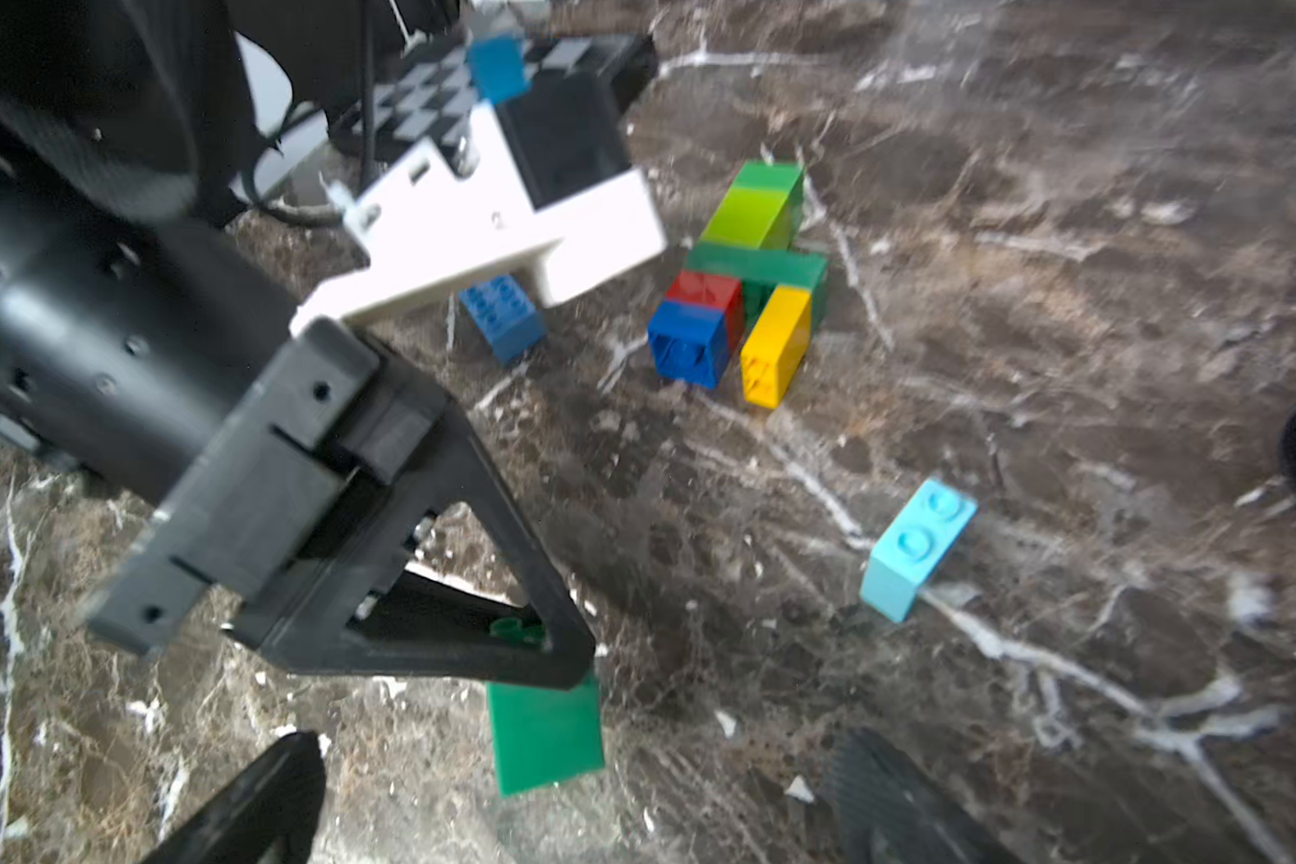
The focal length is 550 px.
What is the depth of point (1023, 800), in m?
0.162
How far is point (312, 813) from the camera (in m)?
0.093
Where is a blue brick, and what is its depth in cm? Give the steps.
Position in the image: (912, 547)
Endpoints: (873, 606), (952, 489)
Size in pixels = sqrt((952 - 873)^2 + (606 - 489)^2) = 141 px
True size ≈ 4.6 cm
Depth = focal length * true size / size in pixels = 550 * 4.6 / 141 = 17.9 cm
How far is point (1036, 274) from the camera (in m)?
0.247
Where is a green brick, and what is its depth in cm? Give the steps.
Position in the image: (545, 722)
Endpoints: (493, 740), (600, 727)
Size in pixels = sqrt((600 - 493)^2 + (740 - 727)^2) = 108 px
True size ≈ 3.3 cm
Depth = focal length * true size / size in pixels = 550 * 3.3 / 108 = 16.8 cm
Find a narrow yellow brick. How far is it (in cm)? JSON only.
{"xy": [775, 346], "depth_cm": 23.3}
